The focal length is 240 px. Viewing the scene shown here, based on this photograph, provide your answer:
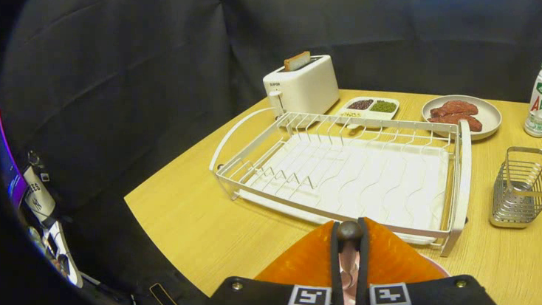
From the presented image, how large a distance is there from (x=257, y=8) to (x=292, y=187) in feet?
2.534

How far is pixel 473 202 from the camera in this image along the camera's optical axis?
258mm

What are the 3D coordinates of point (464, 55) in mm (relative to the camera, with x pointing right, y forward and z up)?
(512, 449, 306)

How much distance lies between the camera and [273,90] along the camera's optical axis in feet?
1.904

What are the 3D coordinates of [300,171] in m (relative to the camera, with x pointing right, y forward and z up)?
(0.058, 0.480, -0.044)

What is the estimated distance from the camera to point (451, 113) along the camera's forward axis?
17.72 inches

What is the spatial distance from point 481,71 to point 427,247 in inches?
23.13

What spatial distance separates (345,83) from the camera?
0.790 metres

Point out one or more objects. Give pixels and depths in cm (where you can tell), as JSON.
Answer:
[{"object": "small metal wire basket", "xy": [521, 186]}, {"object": "white toaster", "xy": [303, 86], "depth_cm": 57.0}, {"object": "white wire dish rack", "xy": [344, 176]}, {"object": "divided white tray", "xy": [369, 109], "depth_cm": 59.1}, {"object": "pink spoon handle", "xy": [349, 275]}, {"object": "ridged orange plate", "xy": [399, 260]}]

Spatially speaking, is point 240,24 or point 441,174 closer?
point 441,174

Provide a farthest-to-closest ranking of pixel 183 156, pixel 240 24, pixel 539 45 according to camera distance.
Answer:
pixel 240 24 → pixel 183 156 → pixel 539 45

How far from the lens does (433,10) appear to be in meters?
0.436

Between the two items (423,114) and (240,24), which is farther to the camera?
(240,24)

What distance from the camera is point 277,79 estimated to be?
0.563 m

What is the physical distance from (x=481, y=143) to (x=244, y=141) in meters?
0.589

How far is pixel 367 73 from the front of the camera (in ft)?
2.327

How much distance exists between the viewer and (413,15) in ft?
1.594

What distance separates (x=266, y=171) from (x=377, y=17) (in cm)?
59.7
